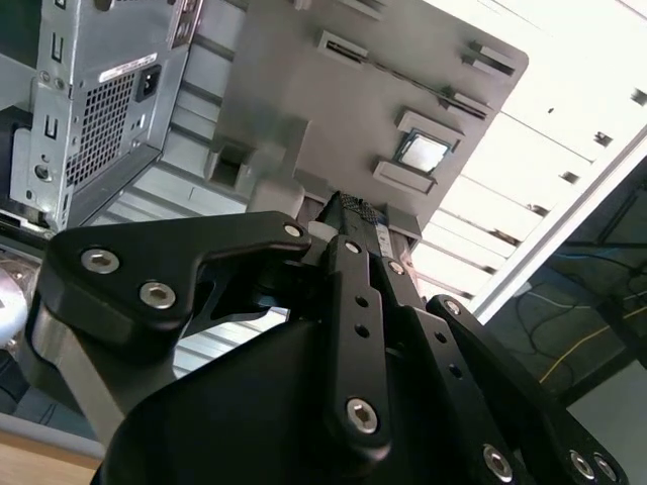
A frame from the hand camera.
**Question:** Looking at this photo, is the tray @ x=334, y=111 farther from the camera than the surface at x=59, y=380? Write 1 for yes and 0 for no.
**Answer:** 1

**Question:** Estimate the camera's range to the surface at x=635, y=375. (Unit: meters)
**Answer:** 1.563 meters

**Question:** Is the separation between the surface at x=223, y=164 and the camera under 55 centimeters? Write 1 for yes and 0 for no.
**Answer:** 1

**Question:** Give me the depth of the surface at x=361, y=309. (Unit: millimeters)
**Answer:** 96 millimeters

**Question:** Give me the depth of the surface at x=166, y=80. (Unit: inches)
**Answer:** 12.8 inches

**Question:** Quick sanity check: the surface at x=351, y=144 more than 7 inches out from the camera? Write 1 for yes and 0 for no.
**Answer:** 1

